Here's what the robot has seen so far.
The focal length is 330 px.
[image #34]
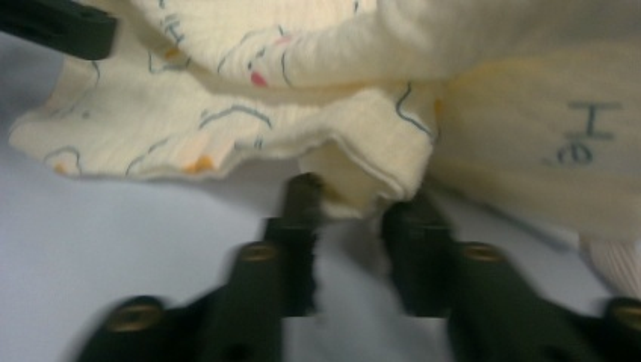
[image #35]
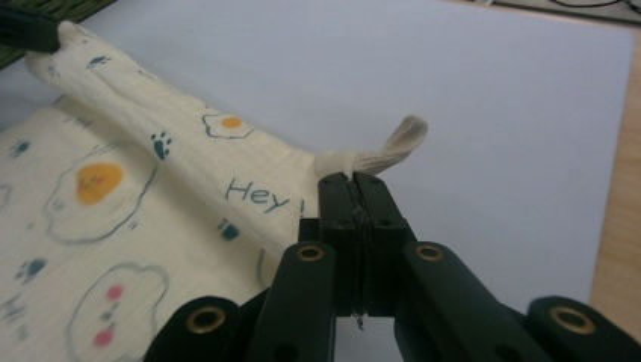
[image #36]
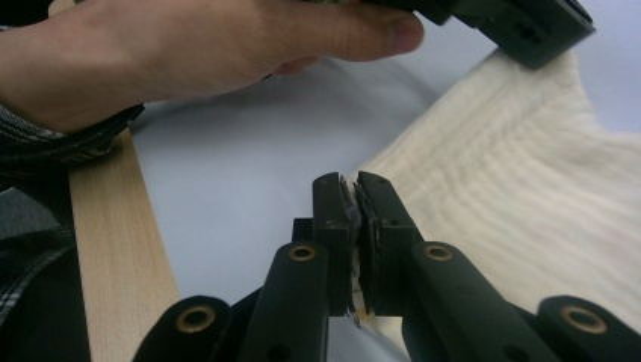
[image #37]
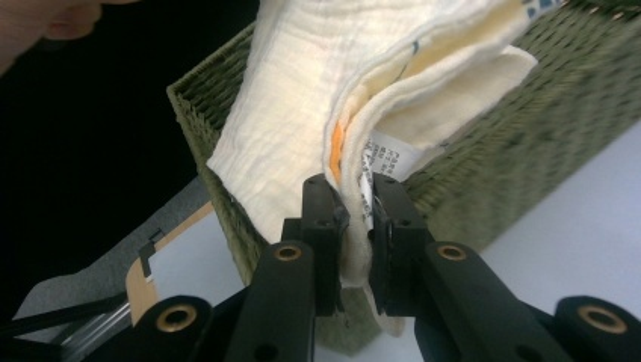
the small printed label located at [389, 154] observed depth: 12.9 cm
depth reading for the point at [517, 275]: 21.7 cm
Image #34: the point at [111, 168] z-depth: 15.0 cm
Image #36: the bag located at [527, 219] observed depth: 12.5 cm
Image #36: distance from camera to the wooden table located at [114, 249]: 15.8 cm
